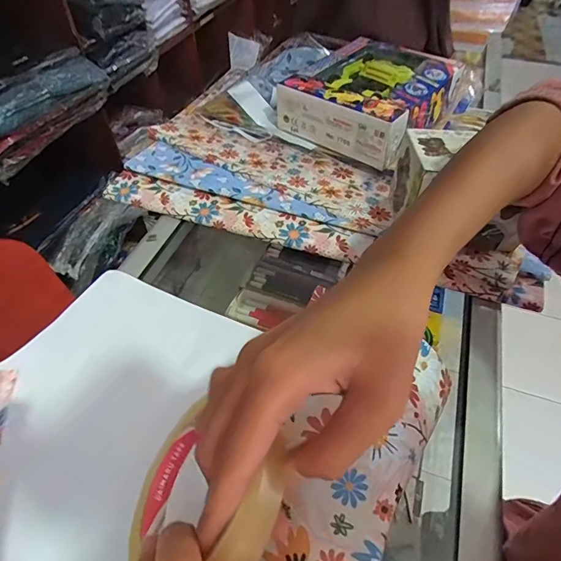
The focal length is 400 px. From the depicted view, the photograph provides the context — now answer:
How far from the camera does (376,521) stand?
19.3cm

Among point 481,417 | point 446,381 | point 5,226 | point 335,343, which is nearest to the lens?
point 335,343

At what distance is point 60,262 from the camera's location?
945 millimetres

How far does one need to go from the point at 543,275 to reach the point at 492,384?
13.0 centimetres

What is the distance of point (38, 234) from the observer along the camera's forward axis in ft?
3.507

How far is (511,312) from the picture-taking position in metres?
0.400

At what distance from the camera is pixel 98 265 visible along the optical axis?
1128mm

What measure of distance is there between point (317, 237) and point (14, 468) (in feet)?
1.081

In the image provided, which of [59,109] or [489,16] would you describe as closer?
[489,16]

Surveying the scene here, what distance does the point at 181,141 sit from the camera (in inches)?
21.20

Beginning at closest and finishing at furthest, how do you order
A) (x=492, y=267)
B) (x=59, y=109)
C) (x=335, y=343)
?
(x=335, y=343)
(x=492, y=267)
(x=59, y=109)

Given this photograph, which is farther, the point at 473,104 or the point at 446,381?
the point at 473,104

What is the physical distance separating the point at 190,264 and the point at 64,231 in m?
0.792

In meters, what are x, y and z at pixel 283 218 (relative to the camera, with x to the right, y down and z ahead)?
(0.004, -0.070, 0.453)

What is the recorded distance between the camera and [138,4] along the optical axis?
997 millimetres

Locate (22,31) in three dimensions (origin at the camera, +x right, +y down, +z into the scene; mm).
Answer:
(-558, -540, 869)

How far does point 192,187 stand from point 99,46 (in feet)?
2.337

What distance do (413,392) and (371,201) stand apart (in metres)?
0.277

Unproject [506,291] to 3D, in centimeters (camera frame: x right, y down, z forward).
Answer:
(21.8, 1.1, 38.7)

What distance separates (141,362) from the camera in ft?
1.216

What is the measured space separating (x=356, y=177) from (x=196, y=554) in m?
0.444

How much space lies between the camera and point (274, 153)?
54.1 centimetres

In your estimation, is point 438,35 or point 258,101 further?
point 438,35
